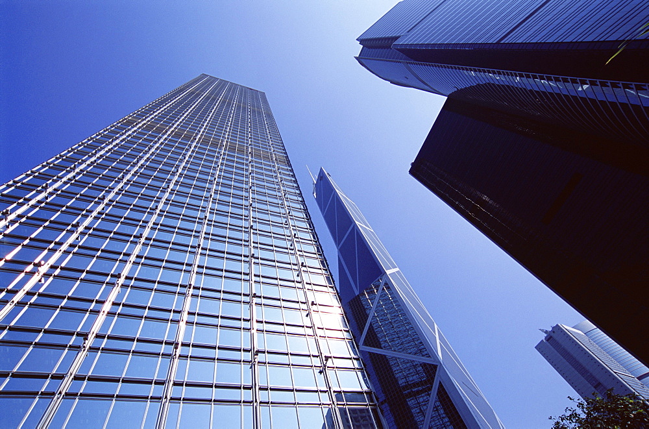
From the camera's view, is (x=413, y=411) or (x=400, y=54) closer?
(x=413, y=411)

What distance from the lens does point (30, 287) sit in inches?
568

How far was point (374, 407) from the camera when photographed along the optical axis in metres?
14.7

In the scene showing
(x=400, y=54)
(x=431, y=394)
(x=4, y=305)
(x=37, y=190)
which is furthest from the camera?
(x=400, y=54)

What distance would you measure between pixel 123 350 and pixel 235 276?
297 inches

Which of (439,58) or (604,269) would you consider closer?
(604,269)

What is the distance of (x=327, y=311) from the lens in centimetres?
2027

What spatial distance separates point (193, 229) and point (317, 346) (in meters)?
12.1

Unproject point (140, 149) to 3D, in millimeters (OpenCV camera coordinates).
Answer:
(-17751, -6262, 33250)

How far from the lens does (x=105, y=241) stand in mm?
19188

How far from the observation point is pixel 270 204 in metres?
31.8

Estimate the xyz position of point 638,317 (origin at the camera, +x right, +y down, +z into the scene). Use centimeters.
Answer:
(2988, 982, 3281)

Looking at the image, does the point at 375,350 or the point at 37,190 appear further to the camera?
the point at 375,350

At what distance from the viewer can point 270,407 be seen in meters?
13.4

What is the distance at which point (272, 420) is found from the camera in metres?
12.9

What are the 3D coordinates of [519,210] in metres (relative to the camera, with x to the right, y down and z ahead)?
(27.32, -0.55, 48.28)

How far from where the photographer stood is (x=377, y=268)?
68.6 metres

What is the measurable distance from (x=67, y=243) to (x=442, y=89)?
68469 mm

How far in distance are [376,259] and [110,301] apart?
58018 millimetres

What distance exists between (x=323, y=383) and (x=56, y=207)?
18215 millimetres

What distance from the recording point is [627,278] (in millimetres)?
34562

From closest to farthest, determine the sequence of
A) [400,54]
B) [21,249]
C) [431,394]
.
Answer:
1. [21,249]
2. [431,394]
3. [400,54]

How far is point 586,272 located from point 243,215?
38.1 m
